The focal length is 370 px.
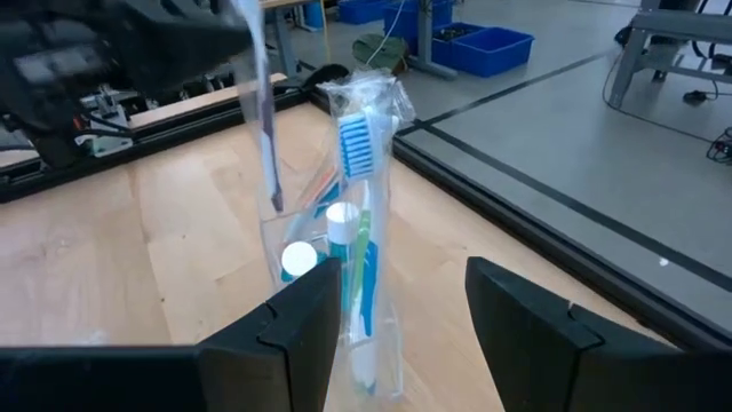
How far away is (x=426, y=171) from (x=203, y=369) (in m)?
0.409

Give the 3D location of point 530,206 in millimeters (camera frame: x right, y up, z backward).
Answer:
(725, 4, -1647)

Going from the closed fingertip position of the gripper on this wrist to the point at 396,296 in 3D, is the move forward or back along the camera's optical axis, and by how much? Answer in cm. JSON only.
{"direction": "forward", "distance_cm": 20.2}

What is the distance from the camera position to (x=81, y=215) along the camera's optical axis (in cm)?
43.9

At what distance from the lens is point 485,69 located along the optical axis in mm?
2717

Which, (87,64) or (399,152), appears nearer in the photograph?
(87,64)

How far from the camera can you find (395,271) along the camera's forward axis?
333mm

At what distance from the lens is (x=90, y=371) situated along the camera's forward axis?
0.115 feet

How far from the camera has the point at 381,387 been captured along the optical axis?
0.253 m

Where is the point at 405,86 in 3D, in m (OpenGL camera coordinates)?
(0.288, 0.923, -2.818)

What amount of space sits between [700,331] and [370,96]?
0.888ft

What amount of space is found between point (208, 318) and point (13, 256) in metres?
0.262

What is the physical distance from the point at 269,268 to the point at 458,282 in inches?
6.75

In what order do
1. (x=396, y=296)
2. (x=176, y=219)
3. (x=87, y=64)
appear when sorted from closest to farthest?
(x=87, y=64) → (x=396, y=296) → (x=176, y=219)

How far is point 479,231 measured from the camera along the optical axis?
14.26 inches

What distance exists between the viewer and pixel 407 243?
360mm

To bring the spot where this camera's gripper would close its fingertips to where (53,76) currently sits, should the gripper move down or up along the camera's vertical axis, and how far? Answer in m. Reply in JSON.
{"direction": "up", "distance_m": 0.089}

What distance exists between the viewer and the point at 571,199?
5.460ft

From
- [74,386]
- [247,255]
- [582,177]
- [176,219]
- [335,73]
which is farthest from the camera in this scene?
[582,177]

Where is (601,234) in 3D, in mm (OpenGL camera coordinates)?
(945, -107, -1487)

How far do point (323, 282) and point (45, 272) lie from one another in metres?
0.425

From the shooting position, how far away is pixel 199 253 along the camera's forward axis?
0.371m

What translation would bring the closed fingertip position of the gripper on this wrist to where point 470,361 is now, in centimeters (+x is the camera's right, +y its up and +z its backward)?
(6.3, -9.1, -15.3)

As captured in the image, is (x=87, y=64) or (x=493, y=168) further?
(x=493, y=168)

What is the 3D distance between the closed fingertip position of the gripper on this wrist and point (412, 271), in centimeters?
22.7

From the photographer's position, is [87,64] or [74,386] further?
[87,64]

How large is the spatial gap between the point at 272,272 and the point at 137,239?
0.174 m
